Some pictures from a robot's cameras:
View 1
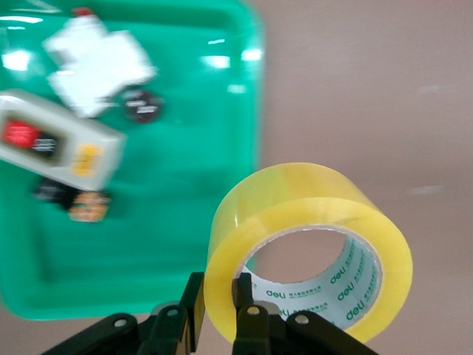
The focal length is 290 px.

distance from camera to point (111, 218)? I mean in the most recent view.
Point (111, 218) sits about 318 millimeters away.

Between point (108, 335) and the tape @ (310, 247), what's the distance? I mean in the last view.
Estimated: 305 millimeters.

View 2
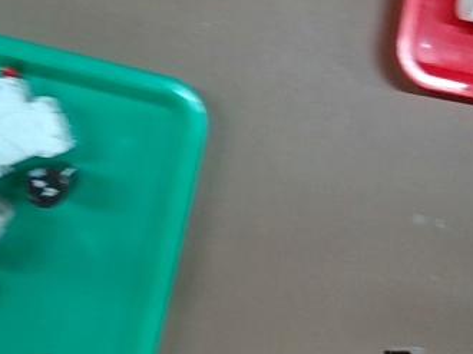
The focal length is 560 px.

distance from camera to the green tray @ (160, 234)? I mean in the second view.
Roughly 466 millimeters from the viewpoint.

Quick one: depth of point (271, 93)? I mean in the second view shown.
Somewhere near 474 millimeters.

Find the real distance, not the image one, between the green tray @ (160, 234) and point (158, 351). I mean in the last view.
It's about 109 millimeters.

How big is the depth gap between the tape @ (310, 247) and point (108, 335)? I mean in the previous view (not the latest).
by 270 millimeters

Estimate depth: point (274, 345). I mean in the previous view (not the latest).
I'd estimate 106 millimeters.

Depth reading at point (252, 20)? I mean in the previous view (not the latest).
Looks like 264 millimeters.

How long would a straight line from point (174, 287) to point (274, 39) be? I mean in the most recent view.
Roughly 230 millimeters.

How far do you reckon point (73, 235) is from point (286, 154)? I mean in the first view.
Just about 256 millimeters.

